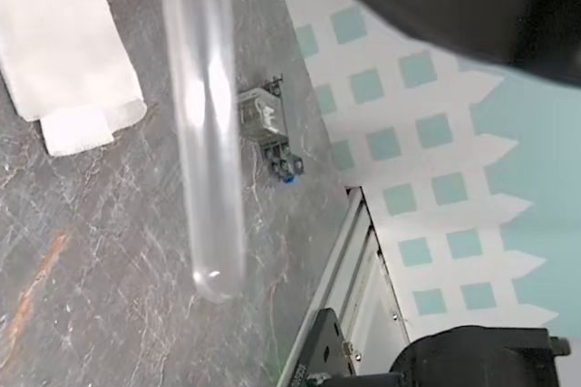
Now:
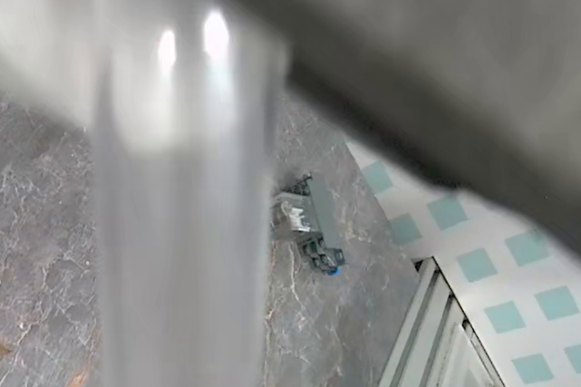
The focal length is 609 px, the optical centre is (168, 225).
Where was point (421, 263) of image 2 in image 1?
[350, 191]
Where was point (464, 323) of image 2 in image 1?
[378, 253]
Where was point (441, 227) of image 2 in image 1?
[375, 159]
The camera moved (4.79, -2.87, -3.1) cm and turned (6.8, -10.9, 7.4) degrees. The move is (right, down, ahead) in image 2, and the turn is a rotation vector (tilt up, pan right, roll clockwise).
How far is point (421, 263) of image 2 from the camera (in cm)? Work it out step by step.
Same point in image 1: (350, 191)
Lens distortion: small
With the camera's turn undone = (350, 191) rotated by (-6.8, 10.9, -7.4) degrees = (483, 231)
Parallax in x = 483 - 421 = 62 px
Pixels from centre = 483 - 168 = 315 px
Depth = (focal length * move right - pixels from centre * move ahead) / parallax = (609 * 4.79 - 315 * (-3.1)) / 62 = (2917.11 - (-976.5)) / 62 = 3893.61 / 62 = 62.8 cm
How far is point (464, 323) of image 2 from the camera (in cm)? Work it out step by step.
Same point in image 1: (378, 253)
Lens distortion: small, but non-square pixels can throw off triangulation
Depth by eye ≈ 62.9 cm
